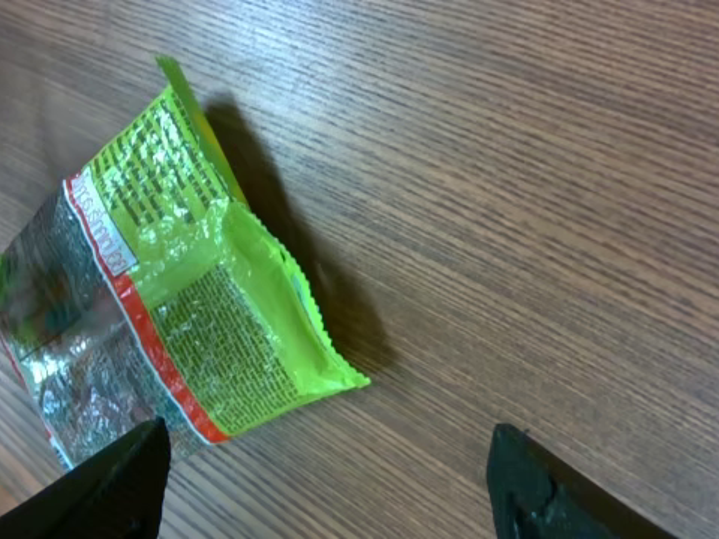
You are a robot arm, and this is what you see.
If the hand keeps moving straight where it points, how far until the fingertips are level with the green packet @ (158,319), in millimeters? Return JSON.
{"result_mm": 91}
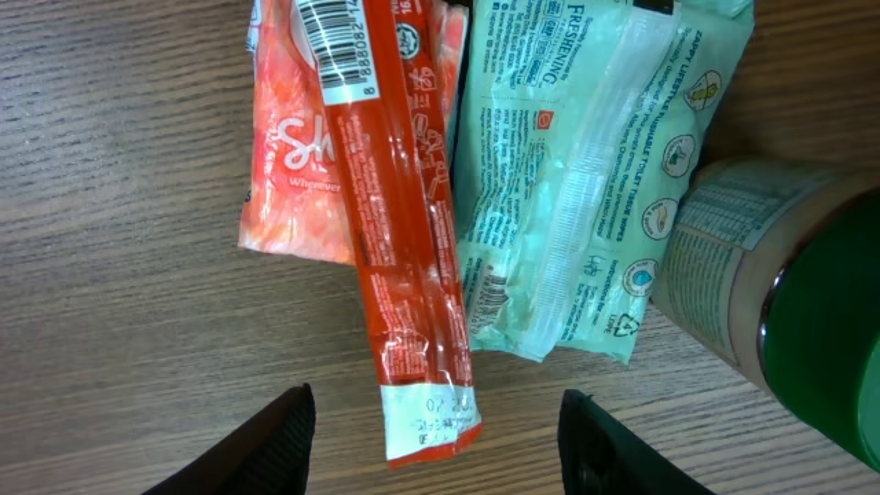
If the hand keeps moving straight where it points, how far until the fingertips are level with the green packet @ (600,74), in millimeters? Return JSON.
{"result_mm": 56}
